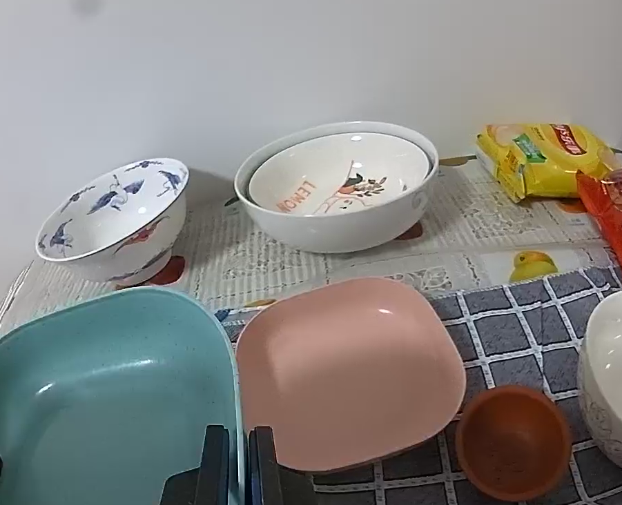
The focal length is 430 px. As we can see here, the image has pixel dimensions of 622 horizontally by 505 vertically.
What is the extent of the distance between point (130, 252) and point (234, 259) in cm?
10.4

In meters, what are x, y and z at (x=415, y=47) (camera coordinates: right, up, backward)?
(0.126, 0.239, -0.442)

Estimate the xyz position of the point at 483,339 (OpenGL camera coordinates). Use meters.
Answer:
(0.128, -0.058, -0.291)

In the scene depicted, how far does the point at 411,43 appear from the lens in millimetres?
439

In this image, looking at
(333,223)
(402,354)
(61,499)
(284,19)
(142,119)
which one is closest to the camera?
(61,499)

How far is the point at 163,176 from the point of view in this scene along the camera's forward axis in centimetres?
46.5

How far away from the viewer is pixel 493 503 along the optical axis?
19.8 cm

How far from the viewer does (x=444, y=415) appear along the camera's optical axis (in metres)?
0.227

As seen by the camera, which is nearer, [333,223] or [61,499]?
[61,499]

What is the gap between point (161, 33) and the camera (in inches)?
16.03

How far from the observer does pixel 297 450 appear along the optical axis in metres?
0.242

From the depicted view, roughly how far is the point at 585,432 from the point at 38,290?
0.582m

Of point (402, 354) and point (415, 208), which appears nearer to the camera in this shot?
point (402, 354)

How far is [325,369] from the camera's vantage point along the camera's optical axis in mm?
290

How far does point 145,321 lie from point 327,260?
0.845ft

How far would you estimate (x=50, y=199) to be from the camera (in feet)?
1.622

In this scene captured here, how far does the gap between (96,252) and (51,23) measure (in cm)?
29.4

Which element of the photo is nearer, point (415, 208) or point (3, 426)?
point (3, 426)

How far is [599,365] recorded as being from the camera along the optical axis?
0.206m

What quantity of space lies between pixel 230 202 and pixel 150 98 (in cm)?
16.0

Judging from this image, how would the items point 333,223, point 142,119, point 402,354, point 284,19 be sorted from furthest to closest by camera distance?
point 142,119 → point 284,19 → point 333,223 → point 402,354

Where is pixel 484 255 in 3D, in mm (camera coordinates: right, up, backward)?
(153, 2, -353)

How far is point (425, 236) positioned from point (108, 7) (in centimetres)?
41.3
